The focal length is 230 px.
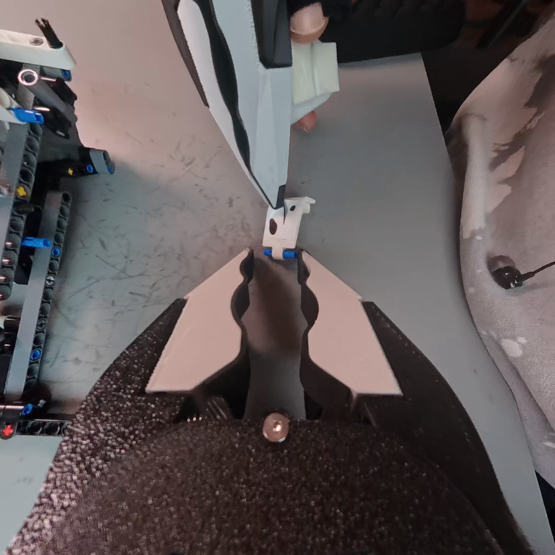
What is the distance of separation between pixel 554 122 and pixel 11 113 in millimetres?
281

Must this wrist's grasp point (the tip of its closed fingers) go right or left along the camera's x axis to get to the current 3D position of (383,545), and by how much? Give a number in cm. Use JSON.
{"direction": "right", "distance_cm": 1.7}

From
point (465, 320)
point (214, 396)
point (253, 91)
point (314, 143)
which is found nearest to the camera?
point (214, 396)

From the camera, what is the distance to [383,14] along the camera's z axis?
0.633ft

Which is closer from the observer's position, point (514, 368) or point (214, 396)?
point (214, 396)

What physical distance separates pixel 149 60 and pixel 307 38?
166 millimetres

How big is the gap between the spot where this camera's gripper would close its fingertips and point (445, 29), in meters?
0.262

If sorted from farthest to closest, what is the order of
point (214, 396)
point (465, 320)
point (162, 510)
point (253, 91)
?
point (465, 320)
point (253, 91)
point (214, 396)
point (162, 510)

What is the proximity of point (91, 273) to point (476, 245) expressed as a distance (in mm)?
244

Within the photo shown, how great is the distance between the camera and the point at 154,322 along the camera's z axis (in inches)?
3.35

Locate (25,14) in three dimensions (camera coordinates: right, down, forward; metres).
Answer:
(-0.199, -0.207, 0.184)

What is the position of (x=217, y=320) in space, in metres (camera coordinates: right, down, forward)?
(-0.022, 0.016, 0.085)

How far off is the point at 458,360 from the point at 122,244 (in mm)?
232

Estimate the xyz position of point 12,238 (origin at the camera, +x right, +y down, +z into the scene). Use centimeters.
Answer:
(-12.3, -1.8, 10.8)

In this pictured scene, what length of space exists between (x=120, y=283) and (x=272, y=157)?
118 millimetres

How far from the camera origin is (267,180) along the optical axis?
0.128m

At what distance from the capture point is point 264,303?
0.150 meters

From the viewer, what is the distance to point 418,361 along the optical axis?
0.233 feet

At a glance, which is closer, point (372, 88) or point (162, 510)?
point (162, 510)

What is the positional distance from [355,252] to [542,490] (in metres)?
0.192

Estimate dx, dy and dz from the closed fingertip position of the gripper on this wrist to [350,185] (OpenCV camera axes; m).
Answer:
(0.056, -0.056, 0.024)

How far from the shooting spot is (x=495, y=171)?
159 mm

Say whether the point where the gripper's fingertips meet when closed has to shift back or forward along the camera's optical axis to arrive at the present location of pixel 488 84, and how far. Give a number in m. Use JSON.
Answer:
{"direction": "forward", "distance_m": 0.040}

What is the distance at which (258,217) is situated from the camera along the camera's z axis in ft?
0.538

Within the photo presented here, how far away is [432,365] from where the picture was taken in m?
0.070

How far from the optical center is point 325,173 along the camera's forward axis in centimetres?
17.7

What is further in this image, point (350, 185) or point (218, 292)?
point (350, 185)
